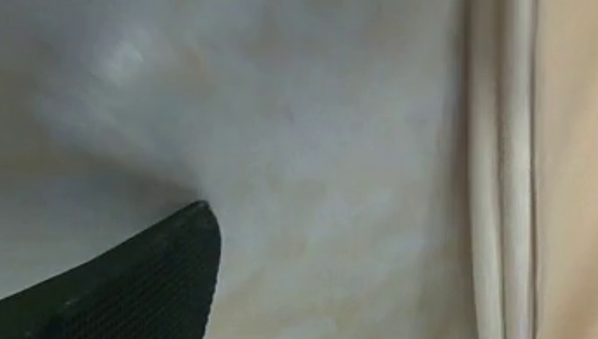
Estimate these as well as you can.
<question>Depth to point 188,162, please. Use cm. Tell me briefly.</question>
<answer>Looks like 14.9 cm.</answer>
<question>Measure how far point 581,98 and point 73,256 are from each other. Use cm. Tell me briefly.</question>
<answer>Roughly 13.9 cm in a straight line.</answer>
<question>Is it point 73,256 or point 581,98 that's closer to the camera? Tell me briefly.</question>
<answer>Closer: point 73,256</answer>
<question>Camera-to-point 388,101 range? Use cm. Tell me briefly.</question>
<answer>Roughly 16.7 cm.</answer>
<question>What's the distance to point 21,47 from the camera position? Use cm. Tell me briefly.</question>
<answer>The depth is 12.1 cm.</answer>
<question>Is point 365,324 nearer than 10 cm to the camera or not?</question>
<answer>no</answer>
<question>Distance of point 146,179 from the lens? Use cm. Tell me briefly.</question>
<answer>Depth: 14.6 cm.</answer>
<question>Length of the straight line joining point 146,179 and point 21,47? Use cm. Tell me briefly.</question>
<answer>3.5 cm or so.</answer>
